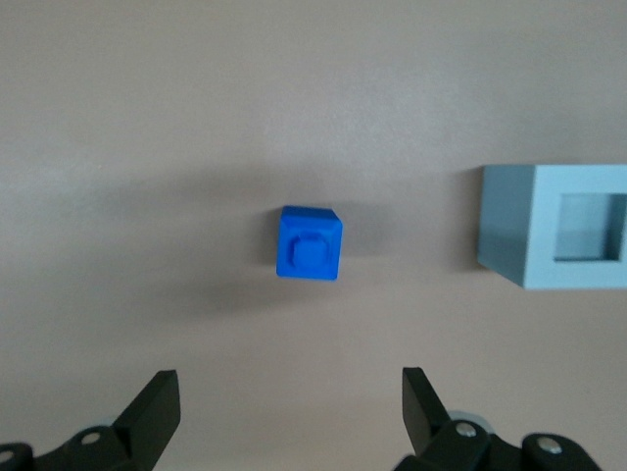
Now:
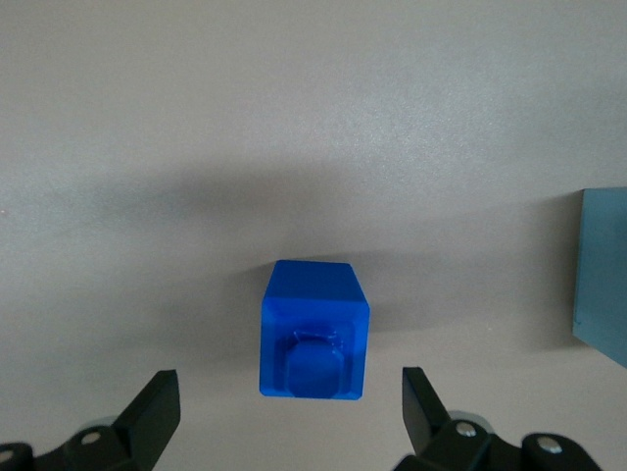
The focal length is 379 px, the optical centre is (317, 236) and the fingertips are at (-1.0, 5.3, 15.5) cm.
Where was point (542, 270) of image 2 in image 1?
[457, 217]
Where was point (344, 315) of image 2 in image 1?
[327, 226]
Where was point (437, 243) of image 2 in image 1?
[389, 197]
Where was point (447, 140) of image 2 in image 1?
[397, 130]
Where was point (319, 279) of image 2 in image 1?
[313, 212]
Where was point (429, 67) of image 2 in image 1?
[387, 81]
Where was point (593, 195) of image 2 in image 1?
[490, 169]
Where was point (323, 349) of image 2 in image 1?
[316, 243]
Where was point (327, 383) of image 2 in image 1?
[318, 263]
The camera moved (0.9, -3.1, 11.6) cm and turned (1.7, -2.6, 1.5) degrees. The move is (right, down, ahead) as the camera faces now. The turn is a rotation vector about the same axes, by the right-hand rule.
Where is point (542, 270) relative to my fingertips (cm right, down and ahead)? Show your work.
Same point in image 1: (457, 217)
Lens distortion: small
Without the rotation = (457, 217) rotated by (-1.7, 2.6, -1.5) degrees = (476, 224)
Disparity in x = 476 - 542 = -66 px
Pixels from centre = 476 - 317 = 159 px
Depth = (focal length × move right - pixels from centre × move ahead) / disparity = (379 × 0.9 - 159 × 11.6) / (-66) = (341.1 - 1844.4) / (-66) = -1503.3 / (-66) = 22.8 cm
Right of the camera = (x - centre x) × depth / focal length = (542 - 317) × 22.8 / 379 = 13.5 cm
Down from the camera = (y - centre y) × depth / focal length = (270 - 236) × 22.8 / 379 = 2.0 cm
Offset = (right, down, depth) - fingertips = (13.5, 2.0, 22.8) - (-1.0, 5.3, 15.5) = (14.5, -3.3, 7.3) cm
Between the fingers? no
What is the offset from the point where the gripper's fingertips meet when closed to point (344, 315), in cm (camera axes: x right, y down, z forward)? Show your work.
Same point in image 1: (327, 226)
Lens distortion: small
Without the rotation = (327, 226) rotated by (-1.7, 2.6, -1.5) degrees = (344, 237)
Disparity in y = 237 - 315 = -78 px
Pixels from centre = 237 - 236 = 1 px
Depth = (focal length × move down - pixels from centre × move ahead) / disparity = (379 × (-3.1) - 1 × 11.6) / (-78) = (-1174.9 - 11.6) / (-78) = -1186.5 / (-78) = 15.2 cm
Right of the camera = (x - centre x) × depth / focal length = (344 - 317) × 15.2 / 379 = 1.1 cm
Down from the camera = (y - centre y) × depth / focal length = (315 - 236) × 15.2 / 379 = 3.2 cm
Offset = (right, down, depth) - fingertips = (1.1, 3.2, 15.2) - (-1.0, 5.3, 15.5) = (2.1, -2.1, -0.3) cm
Between the fingers? no
